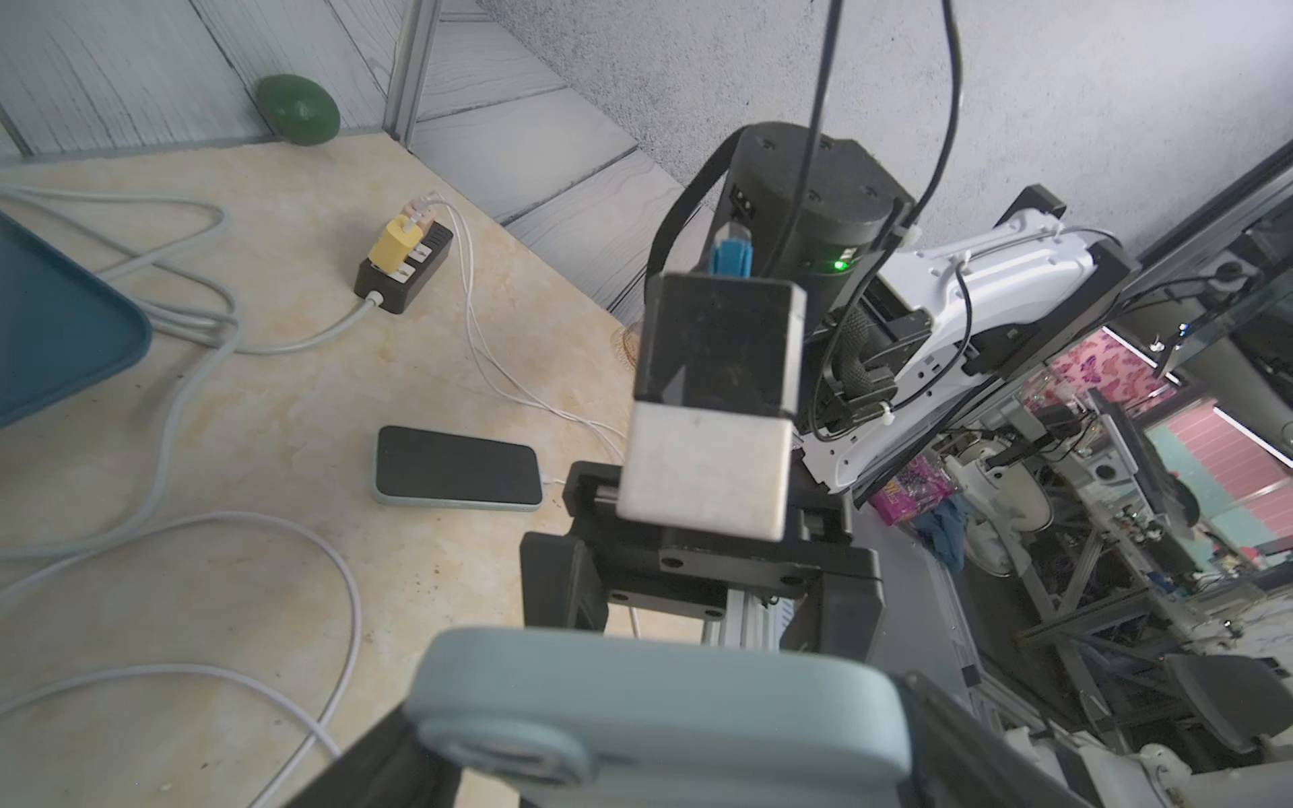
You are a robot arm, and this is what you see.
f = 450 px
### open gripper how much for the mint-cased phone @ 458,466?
Around 6.9 cm across.

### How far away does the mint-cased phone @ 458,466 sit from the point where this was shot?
Looks like 41.5 cm.

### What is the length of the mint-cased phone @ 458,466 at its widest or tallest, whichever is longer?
I'd say 14.3 cm.

